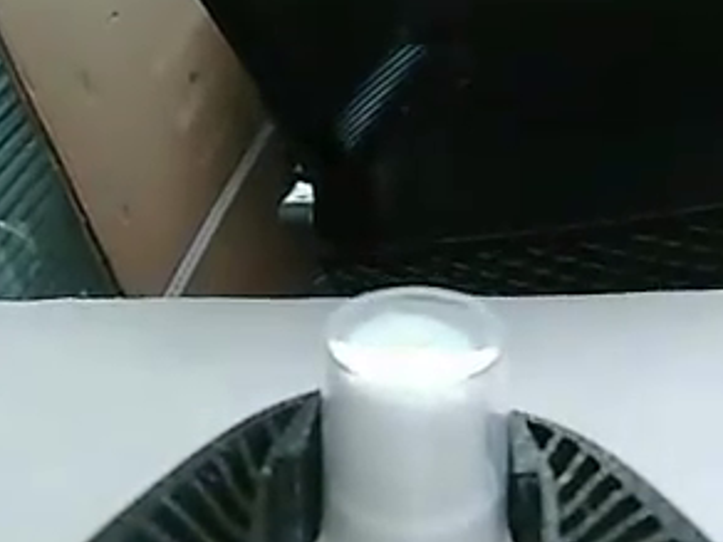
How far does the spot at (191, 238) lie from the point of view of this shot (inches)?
58.0in

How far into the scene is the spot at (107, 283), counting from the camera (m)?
1.352m

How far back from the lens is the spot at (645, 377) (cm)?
44.8cm

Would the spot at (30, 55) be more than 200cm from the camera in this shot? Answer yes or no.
No

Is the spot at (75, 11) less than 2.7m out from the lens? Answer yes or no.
Yes

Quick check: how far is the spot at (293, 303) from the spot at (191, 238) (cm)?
94.1cm

